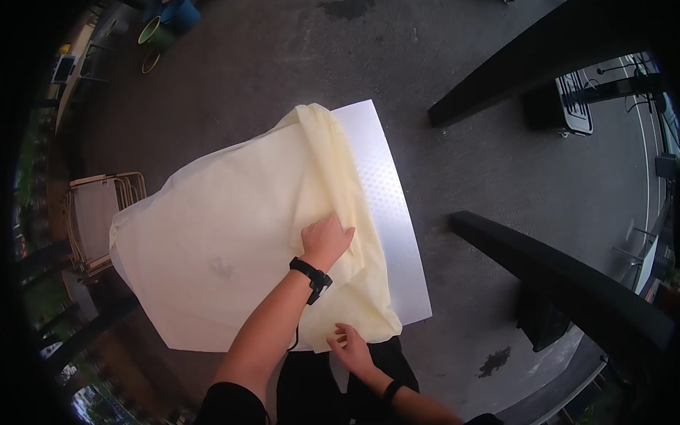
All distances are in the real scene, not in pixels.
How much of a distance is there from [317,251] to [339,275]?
0.142m

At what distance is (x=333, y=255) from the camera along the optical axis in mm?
408

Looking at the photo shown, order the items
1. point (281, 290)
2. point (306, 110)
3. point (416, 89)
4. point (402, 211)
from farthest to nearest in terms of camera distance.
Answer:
point (416, 89), point (402, 211), point (306, 110), point (281, 290)

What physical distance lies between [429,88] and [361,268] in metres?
0.971

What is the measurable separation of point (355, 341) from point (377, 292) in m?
0.134

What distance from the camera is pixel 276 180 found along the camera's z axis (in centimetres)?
49.8

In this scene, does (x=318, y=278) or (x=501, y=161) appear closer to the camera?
(x=318, y=278)

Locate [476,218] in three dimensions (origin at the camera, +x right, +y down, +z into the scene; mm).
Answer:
(619, 25, 874)

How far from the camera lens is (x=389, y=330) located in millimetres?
506

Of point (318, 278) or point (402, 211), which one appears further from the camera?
point (402, 211)

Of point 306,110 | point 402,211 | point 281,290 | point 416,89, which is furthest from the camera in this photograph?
point 416,89

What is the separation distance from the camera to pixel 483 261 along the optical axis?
1.091 metres

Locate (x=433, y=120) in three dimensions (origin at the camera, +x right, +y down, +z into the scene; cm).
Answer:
(45.7, -46.1, 96.8)

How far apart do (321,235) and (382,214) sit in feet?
0.548

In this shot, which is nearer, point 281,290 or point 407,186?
point 281,290

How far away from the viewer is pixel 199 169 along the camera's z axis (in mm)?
519

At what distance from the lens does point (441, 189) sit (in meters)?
1.039

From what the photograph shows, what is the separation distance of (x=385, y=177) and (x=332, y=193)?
12.7 cm

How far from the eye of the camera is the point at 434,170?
1.024 meters

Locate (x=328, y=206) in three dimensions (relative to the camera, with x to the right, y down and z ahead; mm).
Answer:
(-24, -12, 493)

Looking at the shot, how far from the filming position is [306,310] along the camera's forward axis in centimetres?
53.3

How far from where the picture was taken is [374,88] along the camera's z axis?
965mm

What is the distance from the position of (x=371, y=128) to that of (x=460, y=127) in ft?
2.576
